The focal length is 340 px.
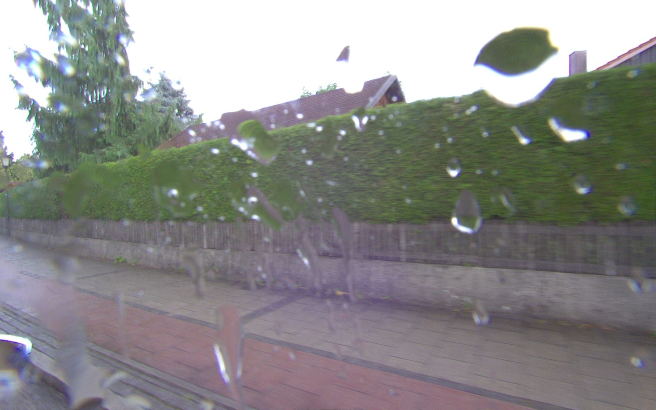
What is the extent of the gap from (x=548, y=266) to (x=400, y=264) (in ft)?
5.63

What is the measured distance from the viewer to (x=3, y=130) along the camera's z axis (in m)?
40.4

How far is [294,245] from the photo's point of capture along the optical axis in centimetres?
568

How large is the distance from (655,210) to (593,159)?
0.72 m

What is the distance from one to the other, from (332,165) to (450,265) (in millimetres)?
2195

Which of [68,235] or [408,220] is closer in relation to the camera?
[408,220]

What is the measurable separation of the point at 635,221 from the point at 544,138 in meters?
1.18

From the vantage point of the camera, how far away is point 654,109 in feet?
10.5

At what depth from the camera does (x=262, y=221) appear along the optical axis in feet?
19.8

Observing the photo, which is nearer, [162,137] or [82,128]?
[162,137]

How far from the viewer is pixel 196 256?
7003mm

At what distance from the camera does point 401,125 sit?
4.61 meters

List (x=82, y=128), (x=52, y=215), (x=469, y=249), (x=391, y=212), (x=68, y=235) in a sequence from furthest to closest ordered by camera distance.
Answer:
(x=82, y=128)
(x=52, y=215)
(x=68, y=235)
(x=391, y=212)
(x=469, y=249)

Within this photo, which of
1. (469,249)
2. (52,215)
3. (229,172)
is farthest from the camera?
(52,215)

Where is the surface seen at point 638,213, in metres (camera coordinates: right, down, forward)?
(3.10, 0.02, 3.35)

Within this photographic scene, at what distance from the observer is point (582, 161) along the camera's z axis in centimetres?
351

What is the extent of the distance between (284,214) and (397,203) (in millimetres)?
2021

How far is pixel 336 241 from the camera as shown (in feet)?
17.1

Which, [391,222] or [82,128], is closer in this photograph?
[391,222]

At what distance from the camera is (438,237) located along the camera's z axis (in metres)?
4.43

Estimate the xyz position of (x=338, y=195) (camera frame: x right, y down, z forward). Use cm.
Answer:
(15, -23, 515)

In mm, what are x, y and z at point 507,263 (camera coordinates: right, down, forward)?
(2145, 602, 4009)

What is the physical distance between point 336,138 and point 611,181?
336 centimetres
